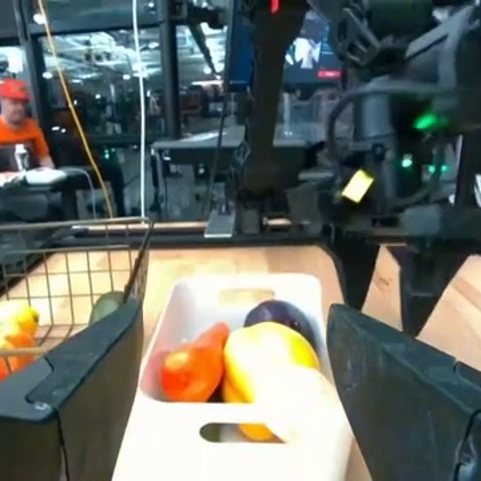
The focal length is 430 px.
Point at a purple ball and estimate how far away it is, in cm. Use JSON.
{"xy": [274, 311], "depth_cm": 39.0}
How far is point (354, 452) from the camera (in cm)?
31.1
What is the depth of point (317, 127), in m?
1.192
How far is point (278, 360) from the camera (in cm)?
29.4
